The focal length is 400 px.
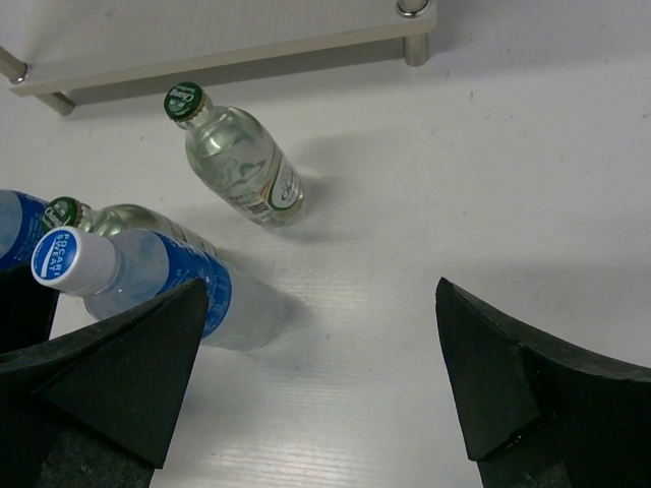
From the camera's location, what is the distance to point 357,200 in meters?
0.382

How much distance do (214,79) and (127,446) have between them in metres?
0.464

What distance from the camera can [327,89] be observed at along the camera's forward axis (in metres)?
0.432

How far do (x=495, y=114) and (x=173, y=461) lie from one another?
0.430 meters

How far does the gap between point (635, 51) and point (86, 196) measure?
591mm

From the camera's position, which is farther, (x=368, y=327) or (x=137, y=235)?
(x=368, y=327)

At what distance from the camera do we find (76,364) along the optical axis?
0.077m

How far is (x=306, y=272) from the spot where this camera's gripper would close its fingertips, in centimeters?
22.5

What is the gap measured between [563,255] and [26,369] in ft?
1.143

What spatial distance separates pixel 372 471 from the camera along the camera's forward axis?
12.13 inches

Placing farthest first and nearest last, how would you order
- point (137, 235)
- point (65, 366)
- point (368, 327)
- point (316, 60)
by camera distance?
point (316, 60)
point (368, 327)
point (137, 235)
point (65, 366)

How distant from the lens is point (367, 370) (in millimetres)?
332

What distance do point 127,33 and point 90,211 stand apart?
0.969 feet

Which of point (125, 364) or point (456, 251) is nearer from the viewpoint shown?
point (125, 364)

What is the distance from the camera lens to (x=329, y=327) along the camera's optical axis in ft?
1.154

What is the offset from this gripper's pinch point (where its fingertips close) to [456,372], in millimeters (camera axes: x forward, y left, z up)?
(-25, -43, -22)

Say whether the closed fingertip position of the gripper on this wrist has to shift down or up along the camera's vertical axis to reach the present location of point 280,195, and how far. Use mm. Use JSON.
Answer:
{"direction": "up", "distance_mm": 57}

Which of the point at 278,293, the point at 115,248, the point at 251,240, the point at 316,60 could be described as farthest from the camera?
the point at 316,60

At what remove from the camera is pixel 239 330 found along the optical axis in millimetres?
303

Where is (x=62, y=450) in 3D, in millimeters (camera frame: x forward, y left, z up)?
(74, 51, -39)

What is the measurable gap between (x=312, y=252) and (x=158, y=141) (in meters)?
0.246

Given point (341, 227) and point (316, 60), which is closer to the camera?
point (341, 227)

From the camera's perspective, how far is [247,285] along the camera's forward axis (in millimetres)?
313

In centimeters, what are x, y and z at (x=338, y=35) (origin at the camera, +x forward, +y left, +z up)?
(37.2, -0.4, 19.4)

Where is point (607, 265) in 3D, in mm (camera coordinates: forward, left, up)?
(311, -215, -19)

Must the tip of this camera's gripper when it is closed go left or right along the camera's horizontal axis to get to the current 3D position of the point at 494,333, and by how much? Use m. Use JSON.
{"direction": "right", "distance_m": 0.043}

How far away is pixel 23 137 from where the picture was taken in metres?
0.534
